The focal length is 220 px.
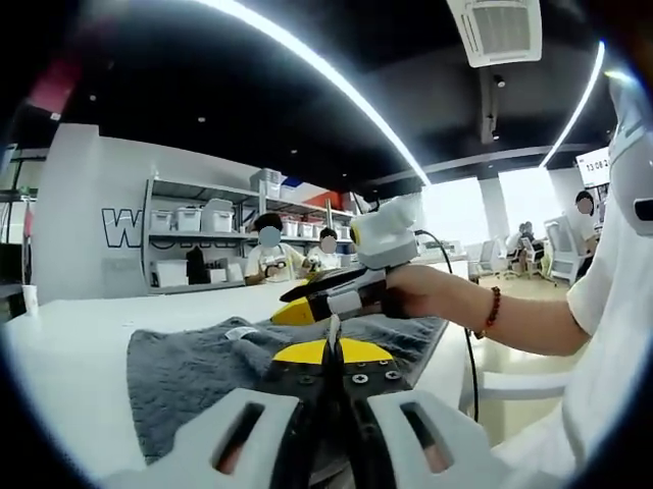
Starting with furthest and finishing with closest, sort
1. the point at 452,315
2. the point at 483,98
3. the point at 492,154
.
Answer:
the point at 492,154 > the point at 483,98 > the point at 452,315

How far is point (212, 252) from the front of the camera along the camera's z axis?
8.904ft

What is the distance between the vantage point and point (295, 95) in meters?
2.231

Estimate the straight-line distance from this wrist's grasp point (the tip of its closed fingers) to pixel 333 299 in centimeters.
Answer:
9.0

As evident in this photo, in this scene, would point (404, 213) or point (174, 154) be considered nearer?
point (404, 213)

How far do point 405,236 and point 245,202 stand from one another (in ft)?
10.334

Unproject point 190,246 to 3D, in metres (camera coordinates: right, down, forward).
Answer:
(-1.842, 0.027, 2.422)

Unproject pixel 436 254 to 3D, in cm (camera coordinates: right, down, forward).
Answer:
(167.6, 16.1, 311.3)

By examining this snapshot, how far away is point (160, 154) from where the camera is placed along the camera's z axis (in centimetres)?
206.2

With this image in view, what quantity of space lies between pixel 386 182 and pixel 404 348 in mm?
5761

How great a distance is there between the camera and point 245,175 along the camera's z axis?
331.0 centimetres

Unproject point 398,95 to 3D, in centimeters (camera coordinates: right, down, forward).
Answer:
(96.5, -209.7, 239.8)

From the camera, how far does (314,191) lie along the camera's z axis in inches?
188.81

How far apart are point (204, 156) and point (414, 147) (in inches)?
152.73

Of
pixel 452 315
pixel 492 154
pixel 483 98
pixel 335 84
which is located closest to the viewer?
pixel 452 315

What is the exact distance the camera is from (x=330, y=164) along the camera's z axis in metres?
4.196

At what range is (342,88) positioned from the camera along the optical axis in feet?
5.827

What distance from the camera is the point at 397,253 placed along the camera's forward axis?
0.764ft

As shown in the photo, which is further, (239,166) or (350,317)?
(239,166)

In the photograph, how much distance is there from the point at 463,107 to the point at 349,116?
1917 millimetres

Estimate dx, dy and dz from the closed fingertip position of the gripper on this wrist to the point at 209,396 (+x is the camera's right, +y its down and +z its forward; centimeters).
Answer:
(-10.0, 8.0, 0.4)

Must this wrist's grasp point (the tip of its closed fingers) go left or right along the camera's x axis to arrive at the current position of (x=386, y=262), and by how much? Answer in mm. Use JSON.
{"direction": "right", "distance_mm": 65}

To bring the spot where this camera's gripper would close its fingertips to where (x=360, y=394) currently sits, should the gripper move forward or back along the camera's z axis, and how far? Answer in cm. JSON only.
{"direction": "back", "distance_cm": 6.6}

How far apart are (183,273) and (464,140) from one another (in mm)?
5274

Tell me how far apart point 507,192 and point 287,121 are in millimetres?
5590

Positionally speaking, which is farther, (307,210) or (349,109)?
(307,210)

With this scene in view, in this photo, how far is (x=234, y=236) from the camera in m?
2.350
